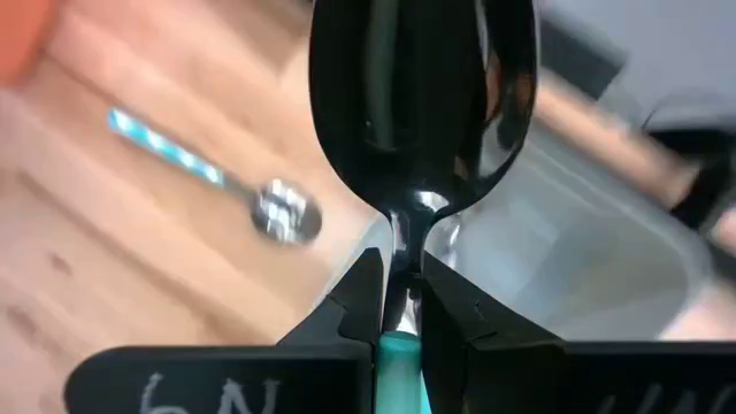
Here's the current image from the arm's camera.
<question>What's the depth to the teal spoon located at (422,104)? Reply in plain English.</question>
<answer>The teal spoon located at (422,104) sits 8.5 cm from the camera.</answer>
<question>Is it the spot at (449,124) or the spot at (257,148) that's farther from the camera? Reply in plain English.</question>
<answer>Between the spot at (449,124) and the spot at (257,148), the one lying at greater depth is the spot at (257,148).</answer>
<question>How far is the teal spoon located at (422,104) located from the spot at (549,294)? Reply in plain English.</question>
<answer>From the teal spoon located at (422,104) to the spot at (549,294) it is 20.7 cm.</answer>
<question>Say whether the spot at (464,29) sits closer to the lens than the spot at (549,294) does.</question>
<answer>Yep</answer>
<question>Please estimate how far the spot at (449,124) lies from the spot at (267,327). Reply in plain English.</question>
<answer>The spot at (267,327) lies at a distance from the spot at (449,124) of about 24.5 cm.</answer>
